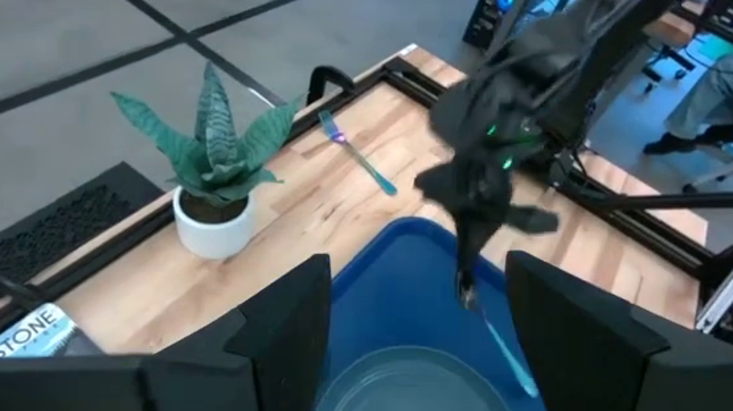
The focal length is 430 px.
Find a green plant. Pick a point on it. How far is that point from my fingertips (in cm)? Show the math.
Where the fingertips would meet: pixel (418, 271), depth: about 11.0 cm
Green plant: pixel (217, 159), depth: about 50.0 cm
Ahead = object depth - fingertip depth = 50.0 - 11.0 = 39.0 cm
Right of the fingertips: about -19.8 cm
Down from the fingertips: about -6.3 cm
Total distance = sqrt(ahead^2 + right^2 + down^2) = sqrt(39.0^2 + (-19.8)^2 + (-6.3)^2) = 44.2 cm
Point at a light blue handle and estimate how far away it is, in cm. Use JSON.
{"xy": [388, 186], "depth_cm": 73.9}
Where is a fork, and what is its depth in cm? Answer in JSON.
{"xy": [331, 128], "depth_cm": 78.9}
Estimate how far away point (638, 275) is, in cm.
76.7
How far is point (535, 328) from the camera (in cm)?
8.9
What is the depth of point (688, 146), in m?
2.697
